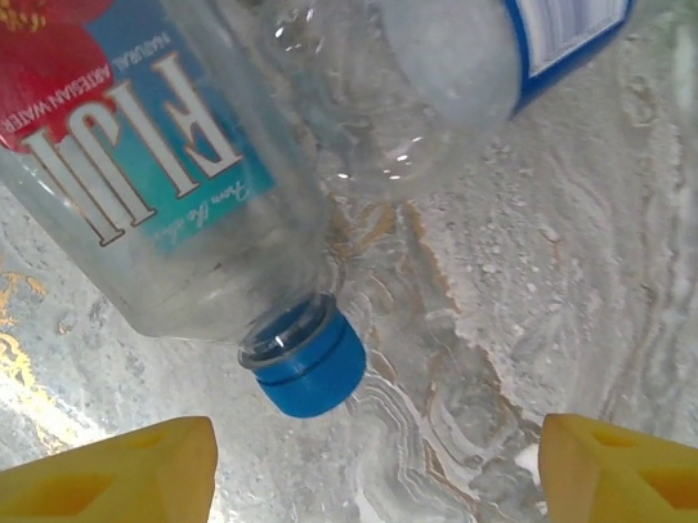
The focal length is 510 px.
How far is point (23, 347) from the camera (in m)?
0.146
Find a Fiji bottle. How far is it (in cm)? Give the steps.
Pixel: (108, 94)
Opposite edges: (51, 232), (269, 98)
Size in the image = √((269 - 51)² + (232 - 98)²) = 256 px
Real size ≈ 5.1 cm
Depth = focal length · real size / size in the image = 510 · 5.1 / 256 = 10.2 cm
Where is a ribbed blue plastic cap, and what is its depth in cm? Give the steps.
Pixel: (305, 384)
Opposite edges: (276, 403), (359, 340)
Size in the image = √((359 - 276)² + (403 - 340)²) = 104 px
Real size ≈ 2.8 cm
Depth = focal length · real size / size in the image = 510 · 2.8 / 104 = 13.7 cm
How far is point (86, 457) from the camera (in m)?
0.073
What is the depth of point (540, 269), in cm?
20.4
